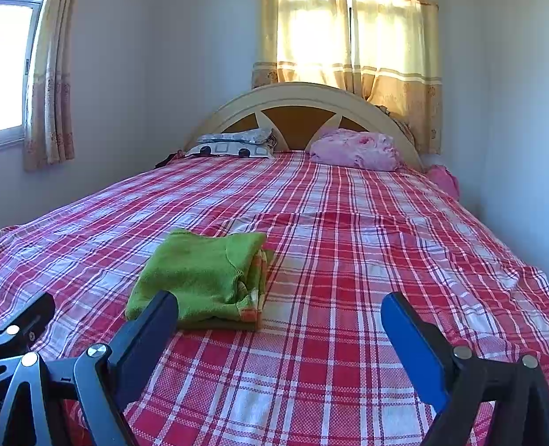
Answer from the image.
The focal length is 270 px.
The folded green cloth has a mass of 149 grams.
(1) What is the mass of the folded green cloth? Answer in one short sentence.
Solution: The folded green cloth has a mass of 149 grams.
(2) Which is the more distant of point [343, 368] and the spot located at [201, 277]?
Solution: Probably the spot located at [201, 277].
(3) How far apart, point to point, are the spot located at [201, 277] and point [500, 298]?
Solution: Approximately 54.3cm.
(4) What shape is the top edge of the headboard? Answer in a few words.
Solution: A rounded arch
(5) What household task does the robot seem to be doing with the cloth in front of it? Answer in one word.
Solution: Folding
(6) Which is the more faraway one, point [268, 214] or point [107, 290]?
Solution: Farther: point [268, 214]
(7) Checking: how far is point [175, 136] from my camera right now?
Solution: 221.0cm.
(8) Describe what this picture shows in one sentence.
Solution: Two dark robot grippers reach over a bed with a red and white plaid cover, where a folded green cloth lies, with pillows, a headboard and curtains in the background.
